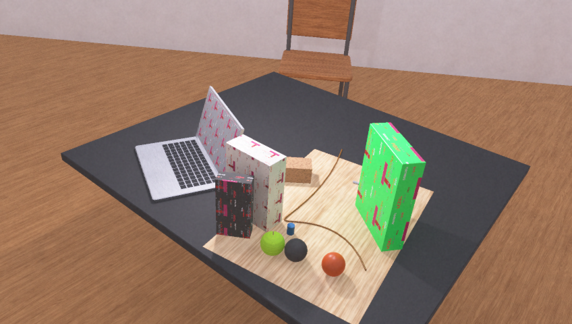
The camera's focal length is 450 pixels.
The z-distance from the camera to the ball at (333, 264) is 1.03 metres.
The camera is separated from the box at (298, 170) by 1.35 metres.
The depth of the spot at (197, 110) is 1.75 metres.
